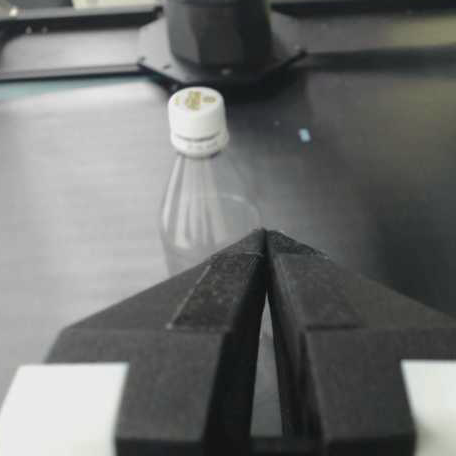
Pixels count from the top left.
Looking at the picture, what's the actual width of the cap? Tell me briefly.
3.1 centimeters, roughly.

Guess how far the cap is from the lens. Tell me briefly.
35.7 centimeters or so.

